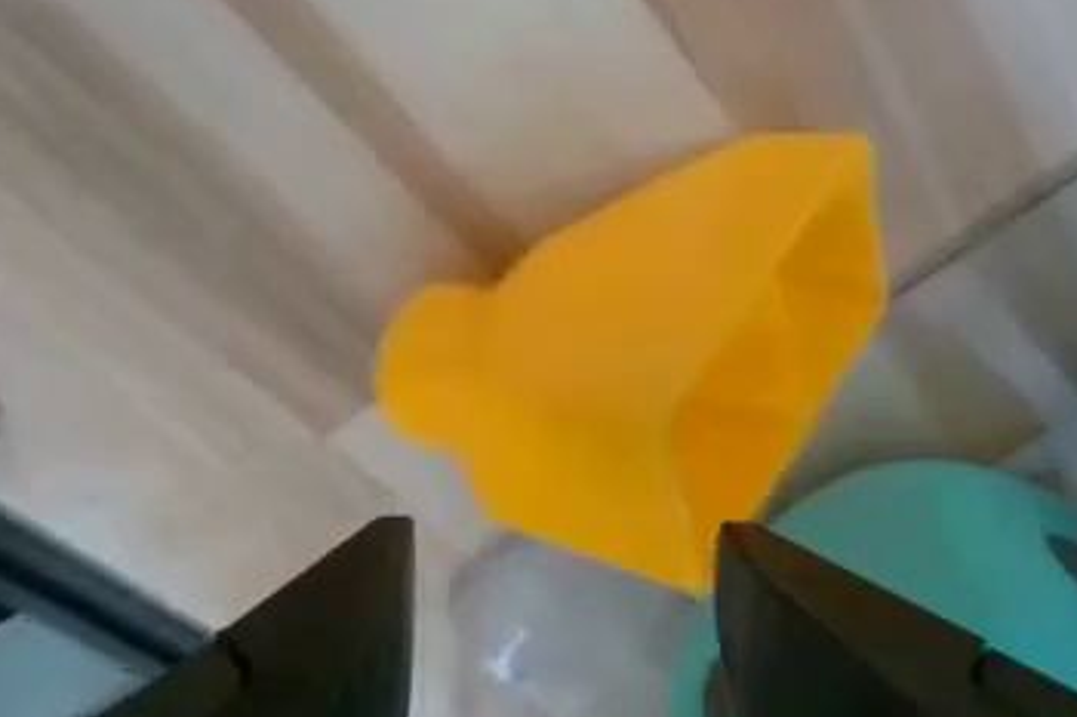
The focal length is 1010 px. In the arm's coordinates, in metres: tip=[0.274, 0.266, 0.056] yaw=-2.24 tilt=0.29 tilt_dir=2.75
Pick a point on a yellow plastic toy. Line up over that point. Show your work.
Yellow plastic toy: pixel (644, 370)
Spot straight below the gripper: (523, 347)
Error right in the picture ≈ 0.015 m
Error up in the picture ≈ 0.004 m
Picture right, in the arm's axes = (cos(yaw), sin(yaw)) = (cos(-2.24), sin(-2.24)) = (-0.620, -0.784)
Picture up, in the arm's axes = (-sin(yaw), cos(yaw)) = (0.784, -0.620)
Move = error right * picture right + error up * picture up = 0.015 * (-0.620, -0.784) + 0.004 * (0.784, -0.620) = (-0.006, -0.014) m
Goal = tip + move = (0.274, 0.266) + (-0.006, -0.014) = (0.268, 0.252) m
Length of the move = sqrt((-0.006)^2 + (-0.014)^2) = 0.015 m
Lined up to begin with (within 0.02 m)? 0.015 < 0.02, so yes
